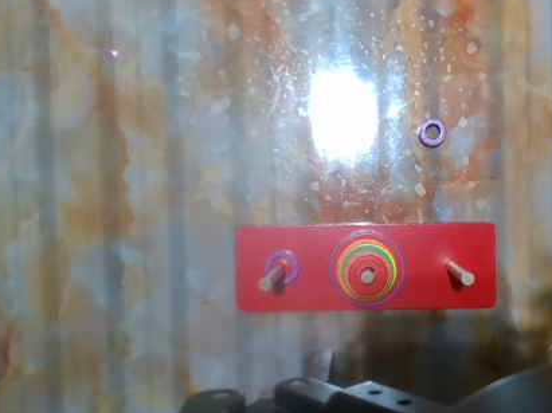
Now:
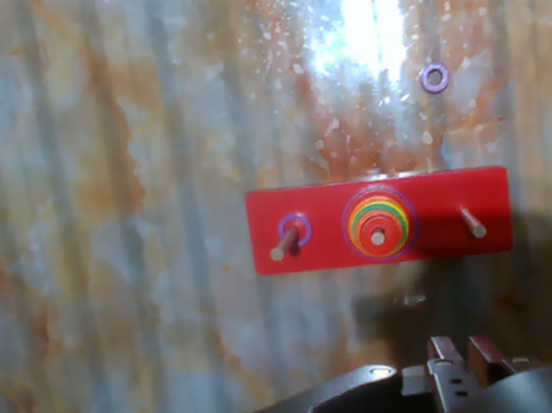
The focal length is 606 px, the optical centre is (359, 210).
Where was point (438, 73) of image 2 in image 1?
[436, 128]
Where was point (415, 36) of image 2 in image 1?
[416, 93]
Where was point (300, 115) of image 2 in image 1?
[298, 156]
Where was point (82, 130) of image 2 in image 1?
[80, 150]
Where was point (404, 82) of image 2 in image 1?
[403, 134]
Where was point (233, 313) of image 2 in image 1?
[207, 350]
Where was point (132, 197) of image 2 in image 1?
[120, 221]
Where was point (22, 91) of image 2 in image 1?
[25, 107]
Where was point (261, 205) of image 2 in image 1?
[250, 241]
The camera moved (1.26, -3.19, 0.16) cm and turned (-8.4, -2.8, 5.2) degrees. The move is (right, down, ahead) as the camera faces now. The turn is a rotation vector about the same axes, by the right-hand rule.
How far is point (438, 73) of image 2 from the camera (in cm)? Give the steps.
Match in image 1: (436, 128)
Lens distortion: small
Corrected for the turn = (436, 128) rotated by (8.4, 2.8, -5.2) degrees = (457, 26)
Disparity in y = 26 − 73 = -47 px
Pixels from centre = 26 − 210 = -184 px
Depth = (focal length × move down − pixels from centre × move ahead) ÷ disparity = (606 × (-3.19) − (-184) × 0.16) ÷ (-47) = (-1933.14 − (-29.44)) ÷ (-47) = -1903.7 ÷ (-47) = 40.5 cm
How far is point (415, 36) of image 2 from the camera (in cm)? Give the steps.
Match in image 1: (416, 93)
Lens distortion: small
Corrected for the turn = (416, 93) rotated by (8.4, 2.8, -5.2) degrees = (433, -10)
Disparity in y = -10 − 36 = -46 px
Pixels from centre = -10 − 210 = -220 px
Depth = (focal length × move down − pixels from centre × move ahead) ÷ disparity = (606 × (-3.19) − (-220) × 0.16) ÷ (-46) = (-1933.14 − (-35.2)) ÷ (-46) = -1897.94 ÷ (-46) = 41.3 cm
